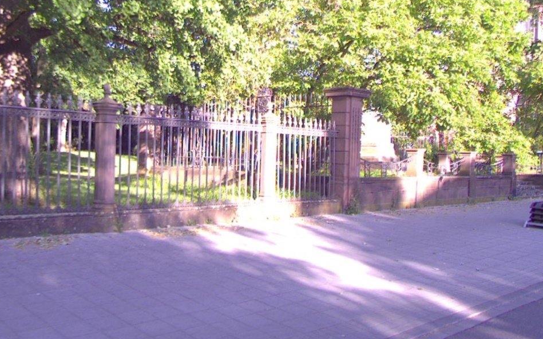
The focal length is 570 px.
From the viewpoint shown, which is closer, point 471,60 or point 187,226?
point 187,226

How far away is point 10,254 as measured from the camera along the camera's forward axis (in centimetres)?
647

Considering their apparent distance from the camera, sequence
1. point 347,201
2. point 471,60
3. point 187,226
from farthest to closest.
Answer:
point 471,60 → point 347,201 → point 187,226

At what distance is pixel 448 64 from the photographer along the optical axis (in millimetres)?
13602

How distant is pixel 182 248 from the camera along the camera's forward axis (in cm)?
760

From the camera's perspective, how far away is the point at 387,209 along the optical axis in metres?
13.6

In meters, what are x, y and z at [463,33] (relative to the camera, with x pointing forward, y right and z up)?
(14.72, 4.70, 3.25)

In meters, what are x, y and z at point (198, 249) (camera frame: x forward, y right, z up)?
(7.72, -1.01, -1.05)

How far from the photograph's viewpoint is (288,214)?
1158 cm

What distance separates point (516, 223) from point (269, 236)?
6.01m

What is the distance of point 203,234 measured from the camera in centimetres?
883

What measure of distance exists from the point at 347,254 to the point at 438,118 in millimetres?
5829

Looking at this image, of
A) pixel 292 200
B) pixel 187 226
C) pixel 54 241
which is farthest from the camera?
pixel 292 200

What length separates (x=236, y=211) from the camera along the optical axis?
1051 centimetres

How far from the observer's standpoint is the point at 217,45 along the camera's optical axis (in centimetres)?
1118

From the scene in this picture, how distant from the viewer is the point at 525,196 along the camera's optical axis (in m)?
19.8

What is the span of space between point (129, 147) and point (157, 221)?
4.21 ft

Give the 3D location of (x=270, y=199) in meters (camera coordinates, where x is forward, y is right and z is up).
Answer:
(11.09, -0.05, -0.55)

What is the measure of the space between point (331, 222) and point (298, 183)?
123 inches

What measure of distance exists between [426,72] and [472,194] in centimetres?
534

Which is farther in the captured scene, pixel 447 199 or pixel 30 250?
pixel 447 199

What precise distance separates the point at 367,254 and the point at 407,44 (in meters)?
6.88

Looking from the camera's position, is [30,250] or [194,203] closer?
[30,250]
